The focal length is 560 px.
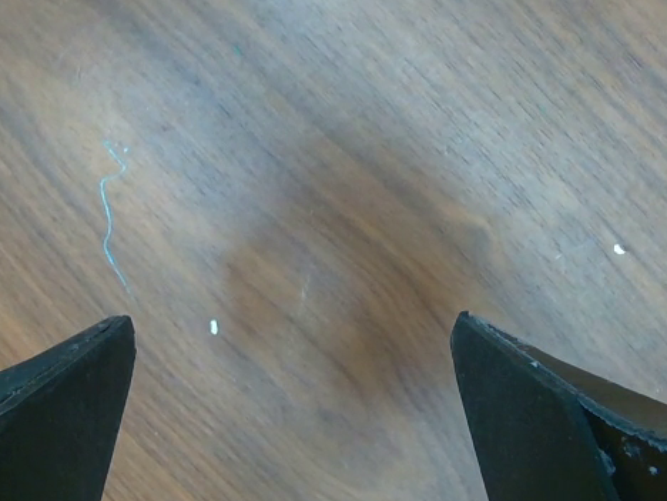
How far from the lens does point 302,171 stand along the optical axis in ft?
0.636

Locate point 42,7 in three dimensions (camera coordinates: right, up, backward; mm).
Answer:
(-105, 88, -196)

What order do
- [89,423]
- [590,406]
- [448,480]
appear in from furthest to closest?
[448,480] → [89,423] → [590,406]

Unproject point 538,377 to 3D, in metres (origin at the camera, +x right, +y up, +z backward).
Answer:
(0.036, -0.022, -0.101)

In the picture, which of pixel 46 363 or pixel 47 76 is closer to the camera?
pixel 46 363

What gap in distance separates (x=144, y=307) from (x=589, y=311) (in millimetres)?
157

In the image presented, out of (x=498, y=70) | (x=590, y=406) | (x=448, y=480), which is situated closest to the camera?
(x=590, y=406)

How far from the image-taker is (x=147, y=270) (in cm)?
20.6

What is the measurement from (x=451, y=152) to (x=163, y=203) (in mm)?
102

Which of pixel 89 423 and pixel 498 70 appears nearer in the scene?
pixel 89 423

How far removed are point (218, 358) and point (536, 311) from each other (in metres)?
0.114

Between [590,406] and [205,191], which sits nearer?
[590,406]

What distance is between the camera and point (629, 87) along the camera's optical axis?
0.178m

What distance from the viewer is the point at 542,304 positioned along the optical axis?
191mm

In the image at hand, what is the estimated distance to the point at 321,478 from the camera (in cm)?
20.9

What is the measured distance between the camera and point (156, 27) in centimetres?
19.2

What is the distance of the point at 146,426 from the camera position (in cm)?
21.5

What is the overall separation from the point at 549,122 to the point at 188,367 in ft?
0.499

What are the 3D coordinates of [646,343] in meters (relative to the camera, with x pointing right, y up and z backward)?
(0.102, -0.030, -0.189)

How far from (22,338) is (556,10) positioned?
226 millimetres

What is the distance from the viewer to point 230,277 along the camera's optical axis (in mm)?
202

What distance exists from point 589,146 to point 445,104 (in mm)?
47

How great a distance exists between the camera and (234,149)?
0.195 meters
